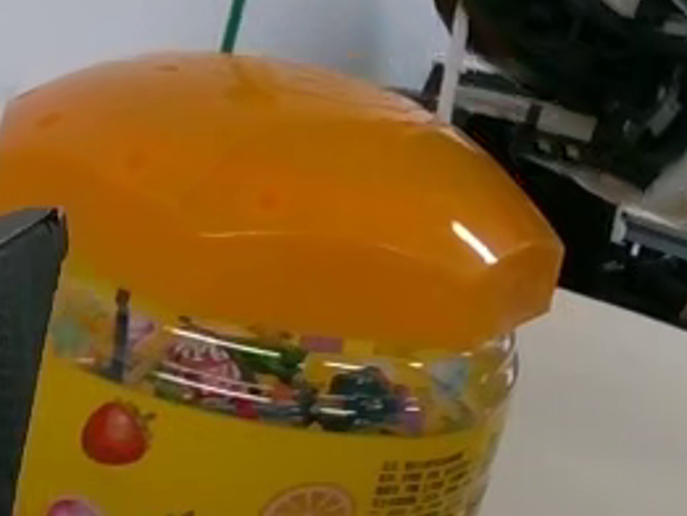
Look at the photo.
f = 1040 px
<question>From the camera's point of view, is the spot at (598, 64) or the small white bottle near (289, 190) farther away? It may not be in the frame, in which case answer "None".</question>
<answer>None</answer>
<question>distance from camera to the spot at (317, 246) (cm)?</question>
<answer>18.5 cm.</answer>
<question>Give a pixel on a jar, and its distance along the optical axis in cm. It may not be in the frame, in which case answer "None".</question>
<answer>(251, 396), 19.0 cm</answer>
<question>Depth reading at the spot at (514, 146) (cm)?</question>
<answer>33.7 cm.</answer>
